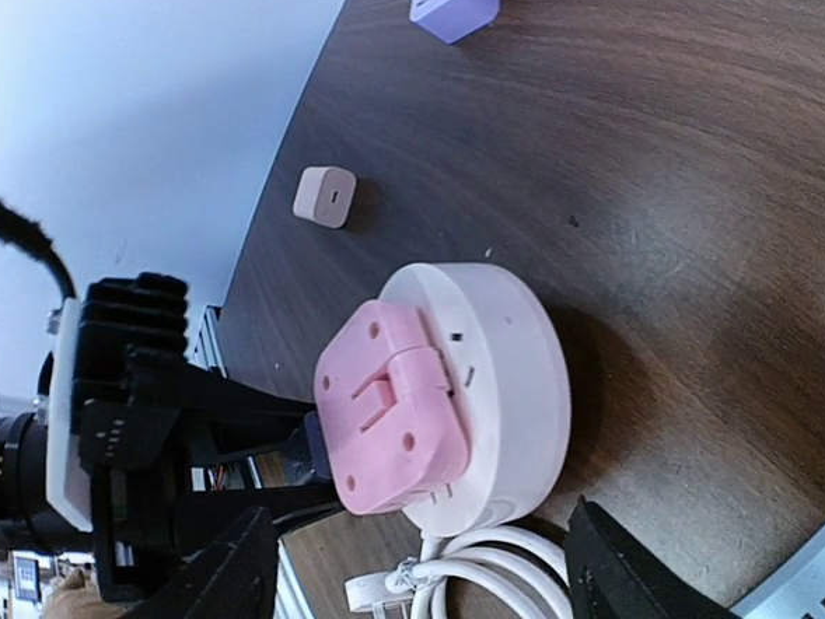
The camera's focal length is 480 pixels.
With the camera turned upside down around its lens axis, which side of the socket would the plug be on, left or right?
right

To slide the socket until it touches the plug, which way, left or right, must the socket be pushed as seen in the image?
left

